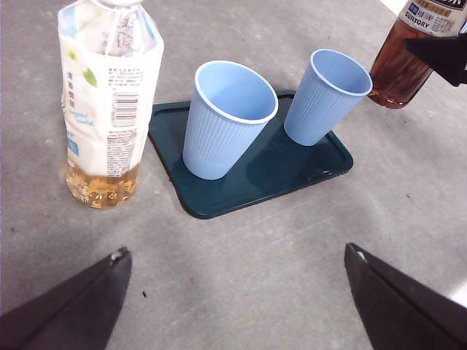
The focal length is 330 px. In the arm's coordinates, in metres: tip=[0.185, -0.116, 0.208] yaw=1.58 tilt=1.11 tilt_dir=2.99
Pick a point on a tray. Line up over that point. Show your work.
Tray: at (255, 171)
Going straight down, the gripper lands: below the image
Gap right in the image ~ 0.076 m
Gap up in the image ~ 0.213 m
Image right, in the arm's axes = (cos(yaw), sin(yaw)) = (cos(1.58), sin(1.58)) = (-0.009, 1.000)
Image up, in the arm's axes = (-sin(yaw), cos(yaw)) = (-1.000, -0.009)
Move = gap right * image right + gap up * image up = 0.076 * (-0.009, 1.000) + 0.213 * (-1.000, -0.009) = (-0.214, 0.074) m
Target = tip + move = (0.185, -0.116) + (-0.214, 0.074) = (-0.029, -0.042) m
Distance to move = sqrt((-0.214)**2 + 0.074**2) = 0.226 m
Lined up before the move (within 0.02 m)? 0.226 >= 0.02, so no
